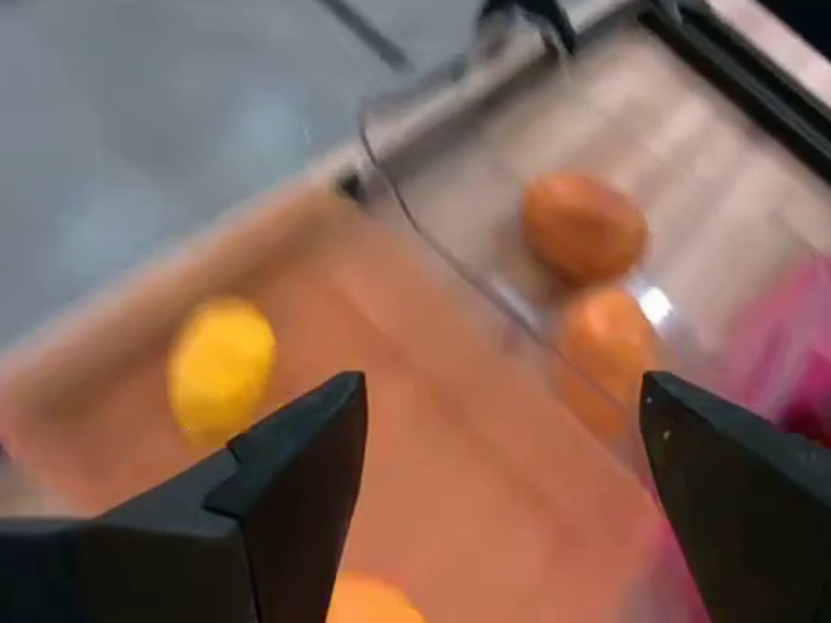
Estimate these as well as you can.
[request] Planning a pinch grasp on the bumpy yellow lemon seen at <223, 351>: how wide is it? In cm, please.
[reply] 4.6
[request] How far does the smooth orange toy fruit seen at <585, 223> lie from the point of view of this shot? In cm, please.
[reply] 37.3
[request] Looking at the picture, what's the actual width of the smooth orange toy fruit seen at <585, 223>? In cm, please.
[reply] 8.0
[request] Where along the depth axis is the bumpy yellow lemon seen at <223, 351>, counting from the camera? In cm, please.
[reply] 28.4
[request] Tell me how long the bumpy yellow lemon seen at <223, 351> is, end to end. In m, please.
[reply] 0.072
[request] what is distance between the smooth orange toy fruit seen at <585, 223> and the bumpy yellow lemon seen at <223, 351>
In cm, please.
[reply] 22.5
